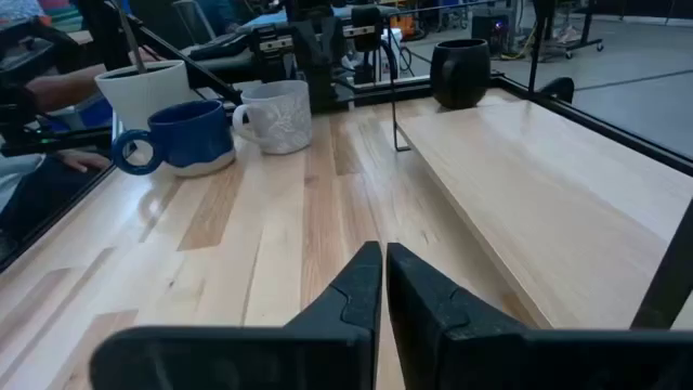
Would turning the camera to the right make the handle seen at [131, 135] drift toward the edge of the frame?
Yes.

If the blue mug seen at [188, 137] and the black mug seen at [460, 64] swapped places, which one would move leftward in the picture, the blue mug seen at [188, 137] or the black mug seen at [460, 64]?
The black mug.

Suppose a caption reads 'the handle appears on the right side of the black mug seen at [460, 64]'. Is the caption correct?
No.

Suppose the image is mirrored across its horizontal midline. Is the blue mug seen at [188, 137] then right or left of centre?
Left.

